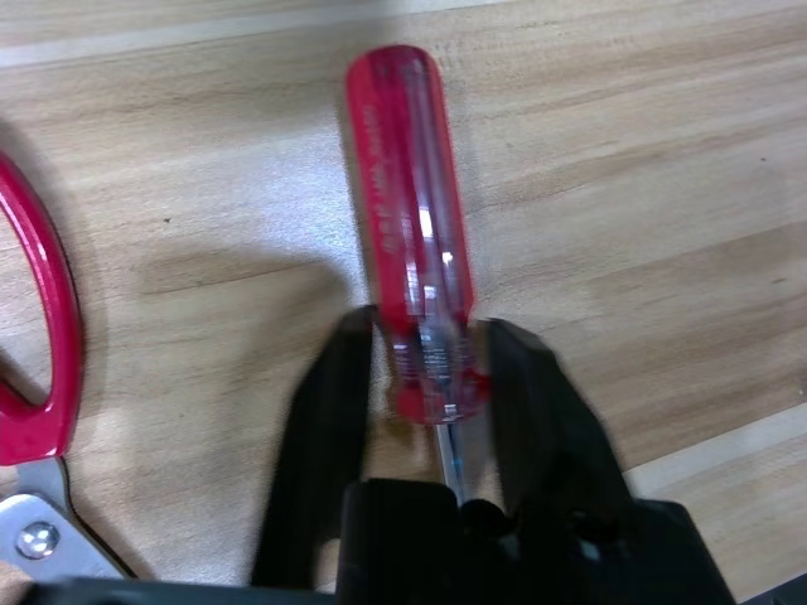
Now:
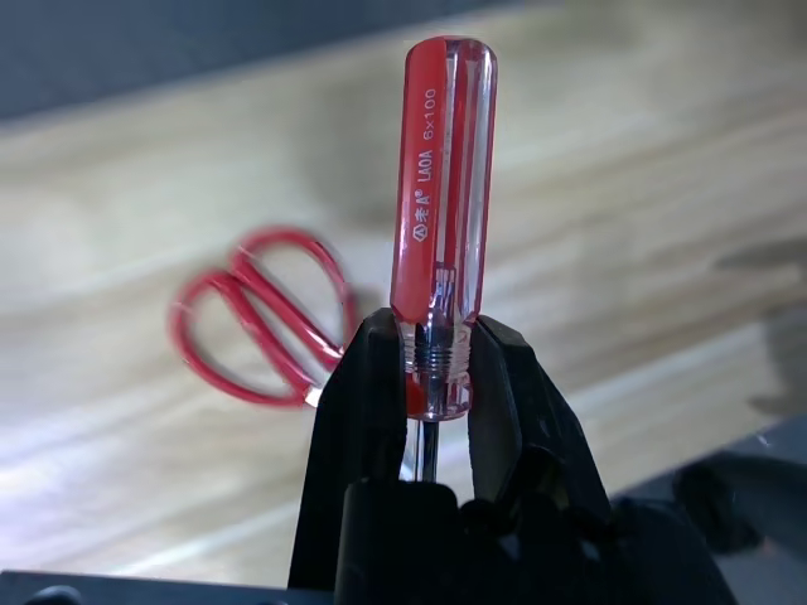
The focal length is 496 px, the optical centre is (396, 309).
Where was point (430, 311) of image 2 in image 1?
moved
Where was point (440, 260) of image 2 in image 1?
moved
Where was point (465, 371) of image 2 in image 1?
moved
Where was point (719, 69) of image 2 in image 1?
out of view
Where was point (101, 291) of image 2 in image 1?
out of view
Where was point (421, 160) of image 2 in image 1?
moved
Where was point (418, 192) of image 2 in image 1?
moved
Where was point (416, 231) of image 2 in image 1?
moved
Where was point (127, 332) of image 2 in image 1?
out of view
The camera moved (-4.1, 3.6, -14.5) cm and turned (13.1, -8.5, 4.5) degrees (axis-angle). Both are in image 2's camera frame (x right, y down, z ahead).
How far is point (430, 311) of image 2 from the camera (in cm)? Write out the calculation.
Match in image 1: it moved, so can't triangulate
Depth by eye ≈ 12.0 cm
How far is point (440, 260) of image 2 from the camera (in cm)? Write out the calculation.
Match in image 1: it moved, so can't triangulate
Depth by eye ≈ 12.0 cm
